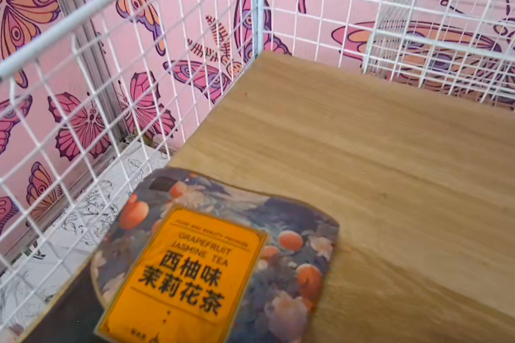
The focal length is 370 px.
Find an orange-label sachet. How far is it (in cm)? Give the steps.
Position in the image: (167, 319)
Edge pixels: (134, 263), (235, 311)
Size in pixels = √((235 - 134)² + (311 - 263)²) = 112 px
Physical size ≈ 3.5 cm
Distance from the camera = focal length × physical size / size in pixels = 370 × 3.5 / 112 = 11.6 cm
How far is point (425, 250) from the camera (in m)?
0.124
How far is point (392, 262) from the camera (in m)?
0.122
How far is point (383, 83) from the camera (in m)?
0.181
